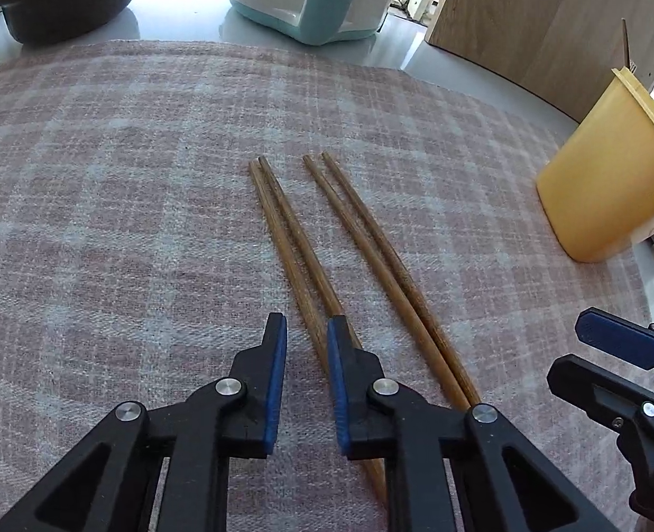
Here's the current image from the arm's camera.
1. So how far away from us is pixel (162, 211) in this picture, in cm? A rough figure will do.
about 14 cm
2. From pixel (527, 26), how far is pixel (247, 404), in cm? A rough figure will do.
about 51 cm
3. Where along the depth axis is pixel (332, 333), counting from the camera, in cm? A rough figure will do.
about 11 cm
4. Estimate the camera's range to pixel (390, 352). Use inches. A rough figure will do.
about 6 in
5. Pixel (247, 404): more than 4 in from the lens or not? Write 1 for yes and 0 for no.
0
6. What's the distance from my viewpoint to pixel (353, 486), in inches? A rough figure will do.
about 4 in
